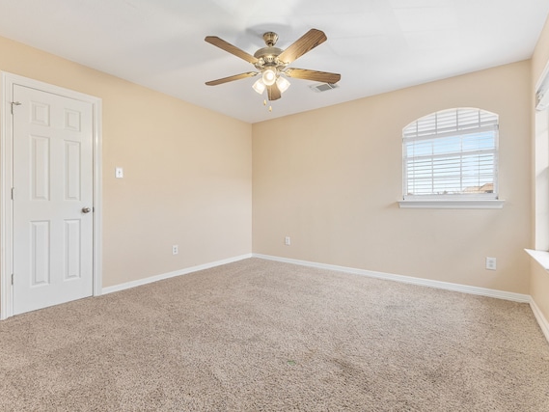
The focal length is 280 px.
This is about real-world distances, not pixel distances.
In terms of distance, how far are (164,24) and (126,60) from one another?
83 cm

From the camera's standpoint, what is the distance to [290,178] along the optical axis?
15.1ft

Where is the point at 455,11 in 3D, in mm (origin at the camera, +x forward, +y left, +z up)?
(2084, -1357, 1457)

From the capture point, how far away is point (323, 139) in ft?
13.8

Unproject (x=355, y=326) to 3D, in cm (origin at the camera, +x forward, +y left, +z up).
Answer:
(227, -66, -99)

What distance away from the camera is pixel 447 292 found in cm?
309

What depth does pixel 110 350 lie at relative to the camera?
74.5 inches

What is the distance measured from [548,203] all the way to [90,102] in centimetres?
457

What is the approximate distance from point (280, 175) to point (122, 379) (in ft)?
11.9

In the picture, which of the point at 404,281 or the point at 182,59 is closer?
the point at 182,59

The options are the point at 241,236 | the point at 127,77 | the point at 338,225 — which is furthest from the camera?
the point at 241,236

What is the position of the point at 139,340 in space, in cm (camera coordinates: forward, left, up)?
(204, 100, -99)

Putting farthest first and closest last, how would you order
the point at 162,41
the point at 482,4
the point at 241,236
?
1. the point at 241,236
2. the point at 162,41
3. the point at 482,4

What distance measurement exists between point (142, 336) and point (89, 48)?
102 inches

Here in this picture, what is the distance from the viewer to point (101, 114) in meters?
3.04

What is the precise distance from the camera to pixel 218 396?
1458 mm

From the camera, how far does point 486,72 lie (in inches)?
117

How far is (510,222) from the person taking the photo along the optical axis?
2.88 m

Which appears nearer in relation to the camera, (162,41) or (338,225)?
(162,41)

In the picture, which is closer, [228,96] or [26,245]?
[26,245]

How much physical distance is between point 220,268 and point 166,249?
861mm

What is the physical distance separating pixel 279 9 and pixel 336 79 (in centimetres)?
71

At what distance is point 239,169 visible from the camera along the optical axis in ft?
15.9
